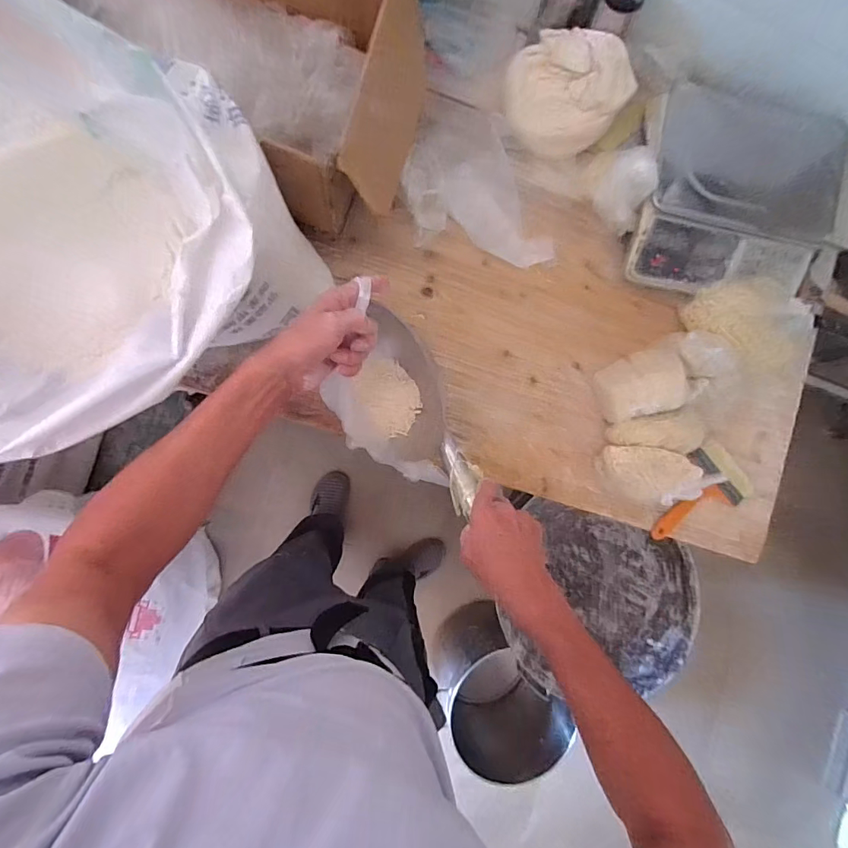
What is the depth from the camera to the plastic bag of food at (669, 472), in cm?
78.0
